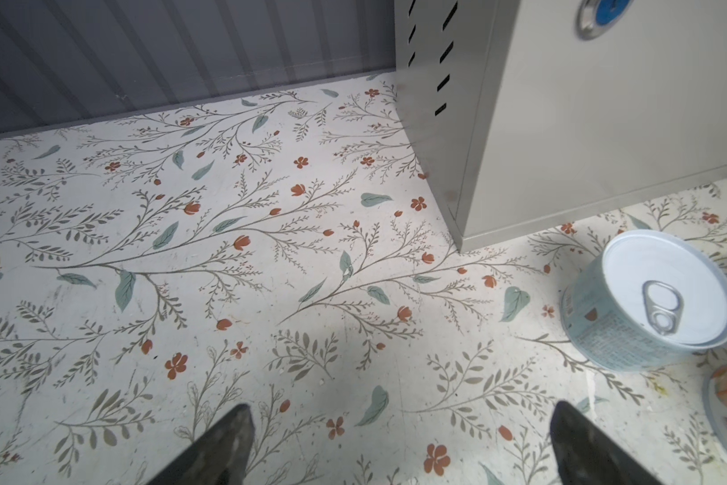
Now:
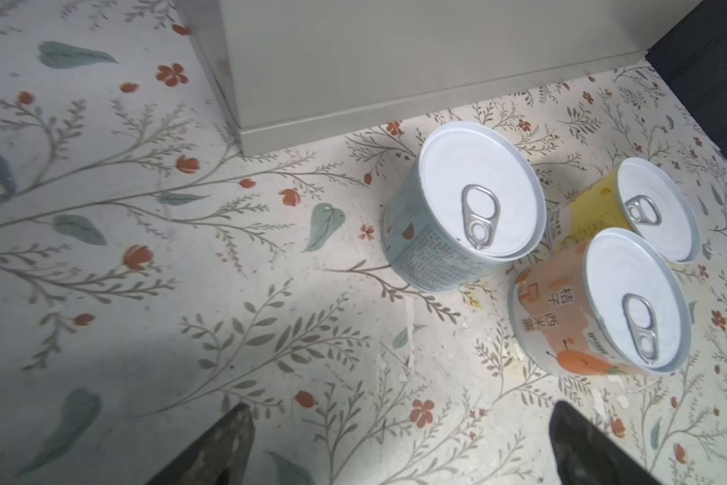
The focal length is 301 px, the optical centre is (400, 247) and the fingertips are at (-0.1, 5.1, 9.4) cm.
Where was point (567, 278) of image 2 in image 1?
out of view
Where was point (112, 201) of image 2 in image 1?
[392, 279]
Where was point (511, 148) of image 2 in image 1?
[693, 251]
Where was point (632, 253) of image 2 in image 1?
out of view
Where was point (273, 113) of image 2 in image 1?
[484, 226]
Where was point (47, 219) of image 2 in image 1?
[365, 288]
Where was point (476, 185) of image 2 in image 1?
[657, 281]
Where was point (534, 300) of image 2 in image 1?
out of view
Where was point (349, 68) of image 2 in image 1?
[539, 195]
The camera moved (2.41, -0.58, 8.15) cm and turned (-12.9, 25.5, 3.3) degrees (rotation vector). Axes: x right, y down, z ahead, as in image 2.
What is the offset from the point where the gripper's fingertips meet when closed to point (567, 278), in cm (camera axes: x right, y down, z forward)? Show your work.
Match in image 1: out of view, so can't triangulate
Depth ≈ 16.8 cm
Right of the camera ≈ 9.4 cm
Down from the camera ≈ 1.6 cm
Offset = (right, down, depth) − fingertips = (9.4, 1.6, 16.8) − (-0.1, 5.1, 9.4) = (9.5, -3.5, 7.4) cm
Between the fingers? no
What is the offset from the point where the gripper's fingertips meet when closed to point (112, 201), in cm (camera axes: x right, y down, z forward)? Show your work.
Match in image 1: (392, 279)
Lens distortion: small
Without the rotation = (392, 279) rotated by (12.9, -25.5, -3.3) degrees = (246, 214)
Disparity in x = 246 − 112 = 134 px
Pixels from centre = 246 − 400 = -154 px
Depth = (focal length × move right − pixels from centre × move ahead) ÷ disparity = (301 × 2.41 − (-154) × 8.15) ÷ 134 = (725.41 − (-1255.1)) ÷ 134 = 1980.51 ÷ 134 = 14.8 cm
Right of the camera ≈ -14.2 cm
Down from the camera ≈ -2.1 cm
Offset = (right, down, depth) − fingertips = (-14.2, -2.1, 14.8) − (-0.1, 5.1, 9.4) = (-14.1, -7.2, 5.4) cm
Between the fingers? no
